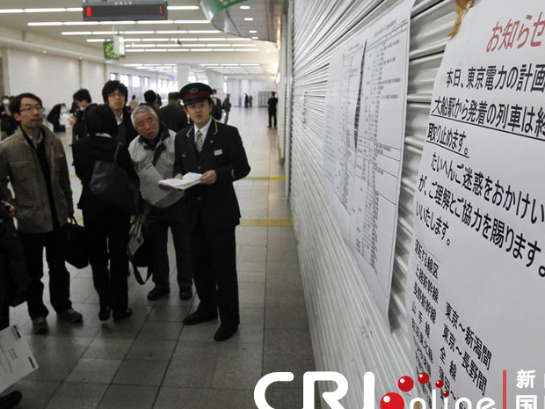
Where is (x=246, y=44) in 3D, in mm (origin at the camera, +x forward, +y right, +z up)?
(22920, -1276, 7790)

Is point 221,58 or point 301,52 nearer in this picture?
point 301,52

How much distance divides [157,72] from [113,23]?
27.2 meters

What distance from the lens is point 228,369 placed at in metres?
3.16

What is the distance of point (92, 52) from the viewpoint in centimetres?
2570

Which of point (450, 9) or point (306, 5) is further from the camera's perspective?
point (306, 5)

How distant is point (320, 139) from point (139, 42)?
2179cm

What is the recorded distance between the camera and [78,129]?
5.82 metres

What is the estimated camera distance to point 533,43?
0.59 metres

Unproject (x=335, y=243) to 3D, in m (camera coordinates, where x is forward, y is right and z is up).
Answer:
(2.40, 0.32, -0.20)

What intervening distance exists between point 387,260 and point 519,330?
2.28ft

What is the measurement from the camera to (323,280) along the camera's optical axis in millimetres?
2895

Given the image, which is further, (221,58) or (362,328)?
(221,58)

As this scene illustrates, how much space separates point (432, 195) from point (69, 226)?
3.37m

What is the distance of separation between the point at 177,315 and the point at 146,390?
1.05 m

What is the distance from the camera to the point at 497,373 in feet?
2.11

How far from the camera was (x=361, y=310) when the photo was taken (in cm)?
173

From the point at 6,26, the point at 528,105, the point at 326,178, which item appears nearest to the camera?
the point at 528,105

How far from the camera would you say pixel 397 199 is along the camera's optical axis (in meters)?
1.18

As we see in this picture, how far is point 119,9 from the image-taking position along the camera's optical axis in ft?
28.6

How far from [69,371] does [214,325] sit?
1131mm

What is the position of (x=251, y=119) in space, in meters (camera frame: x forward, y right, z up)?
(30.19, -1.34, 5.47)

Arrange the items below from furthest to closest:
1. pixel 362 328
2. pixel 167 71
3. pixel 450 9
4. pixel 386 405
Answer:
pixel 167 71 > pixel 362 328 > pixel 386 405 > pixel 450 9
